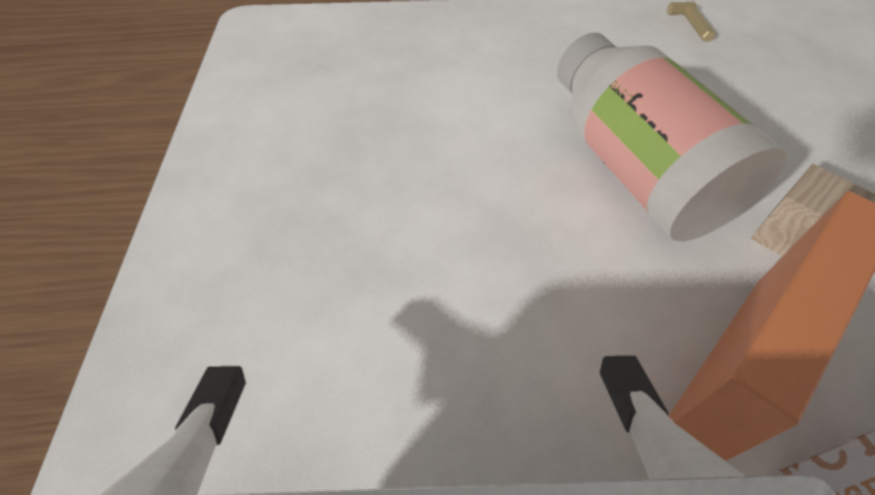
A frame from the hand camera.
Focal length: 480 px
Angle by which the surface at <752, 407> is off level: 90 deg
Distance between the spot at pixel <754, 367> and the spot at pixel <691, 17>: 28.5 centimetres
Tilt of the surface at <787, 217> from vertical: 0 deg
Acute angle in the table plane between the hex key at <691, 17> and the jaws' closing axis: 88 deg
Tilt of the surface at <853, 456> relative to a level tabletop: 44 deg
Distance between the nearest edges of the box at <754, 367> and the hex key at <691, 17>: 18.6 centimetres
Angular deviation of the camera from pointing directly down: 37 deg
